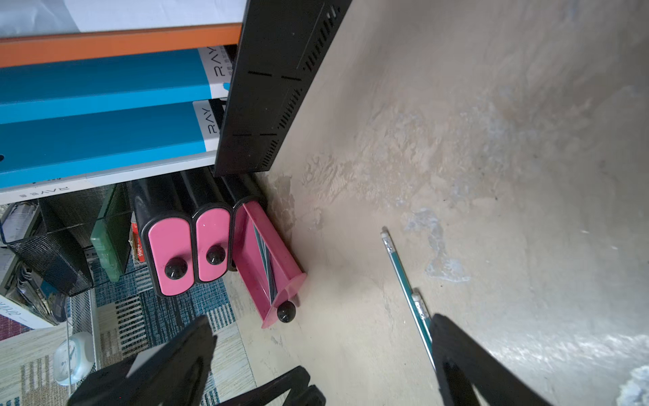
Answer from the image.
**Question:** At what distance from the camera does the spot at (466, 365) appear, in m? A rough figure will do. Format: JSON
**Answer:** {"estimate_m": 0.07}

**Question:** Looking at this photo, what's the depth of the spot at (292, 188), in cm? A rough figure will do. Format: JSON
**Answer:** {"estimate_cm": 34}

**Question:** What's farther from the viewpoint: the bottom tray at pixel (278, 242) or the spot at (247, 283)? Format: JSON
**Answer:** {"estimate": "spot at (247, 283)"}

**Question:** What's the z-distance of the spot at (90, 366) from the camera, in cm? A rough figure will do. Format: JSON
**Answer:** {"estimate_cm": 58}

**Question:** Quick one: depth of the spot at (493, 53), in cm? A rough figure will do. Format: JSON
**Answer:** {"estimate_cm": 14}

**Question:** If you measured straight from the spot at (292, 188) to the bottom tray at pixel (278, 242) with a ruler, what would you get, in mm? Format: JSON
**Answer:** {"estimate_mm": 85}

